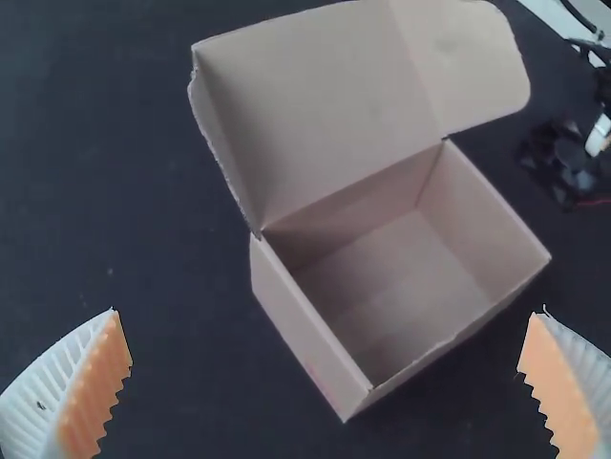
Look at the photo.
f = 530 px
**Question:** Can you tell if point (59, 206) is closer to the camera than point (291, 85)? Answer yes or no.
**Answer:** No

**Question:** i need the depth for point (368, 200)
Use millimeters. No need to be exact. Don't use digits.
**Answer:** Four hundred one millimetres

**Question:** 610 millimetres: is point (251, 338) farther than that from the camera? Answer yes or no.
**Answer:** No

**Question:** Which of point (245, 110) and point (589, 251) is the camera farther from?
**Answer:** Point (589, 251)

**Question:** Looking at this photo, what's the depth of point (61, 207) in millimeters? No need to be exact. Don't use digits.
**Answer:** Four hundred twenty-three millimetres

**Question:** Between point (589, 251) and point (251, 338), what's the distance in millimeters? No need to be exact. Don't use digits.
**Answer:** Three hundred forty-six millimetres

